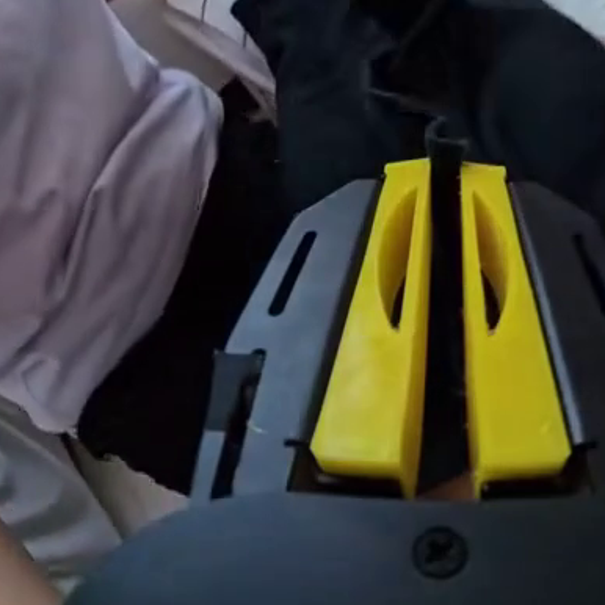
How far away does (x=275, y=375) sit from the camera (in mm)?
78

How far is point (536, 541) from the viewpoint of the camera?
4.5cm

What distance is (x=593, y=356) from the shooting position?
0.063 meters

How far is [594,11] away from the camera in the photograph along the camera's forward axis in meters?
0.266

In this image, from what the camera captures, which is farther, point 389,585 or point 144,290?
point 144,290

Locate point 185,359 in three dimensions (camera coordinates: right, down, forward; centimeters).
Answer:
(-10.7, 5.2, 40.7)

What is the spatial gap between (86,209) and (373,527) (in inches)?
15.21

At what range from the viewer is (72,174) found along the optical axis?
1.172 ft

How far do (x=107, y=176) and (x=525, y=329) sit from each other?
393 millimetres

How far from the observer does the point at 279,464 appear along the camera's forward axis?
68mm

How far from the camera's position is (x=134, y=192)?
0.400 metres

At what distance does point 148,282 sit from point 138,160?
0.113 metres

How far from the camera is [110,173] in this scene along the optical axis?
380mm

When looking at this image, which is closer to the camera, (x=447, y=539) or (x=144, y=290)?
(x=447, y=539)

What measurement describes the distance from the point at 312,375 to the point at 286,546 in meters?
0.029

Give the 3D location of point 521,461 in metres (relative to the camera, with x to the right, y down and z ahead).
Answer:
(0.031, 0.025, 0.058)

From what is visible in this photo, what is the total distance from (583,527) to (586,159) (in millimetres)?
243

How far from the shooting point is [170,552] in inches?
2.26

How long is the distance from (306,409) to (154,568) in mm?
34

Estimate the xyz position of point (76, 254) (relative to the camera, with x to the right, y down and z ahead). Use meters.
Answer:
(-0.198, -0.033, 0.368)
